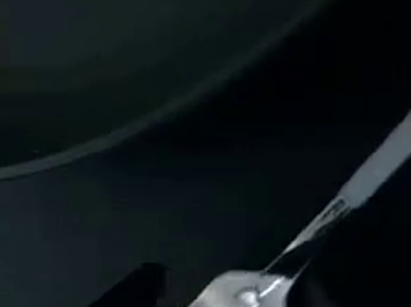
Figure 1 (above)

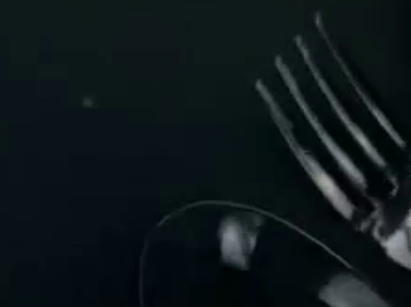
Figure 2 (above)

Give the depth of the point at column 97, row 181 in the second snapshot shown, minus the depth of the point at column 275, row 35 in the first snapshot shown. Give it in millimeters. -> 26
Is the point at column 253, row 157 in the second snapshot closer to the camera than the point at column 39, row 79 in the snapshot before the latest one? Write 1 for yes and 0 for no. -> 1
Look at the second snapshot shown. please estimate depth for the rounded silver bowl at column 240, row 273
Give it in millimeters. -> 111
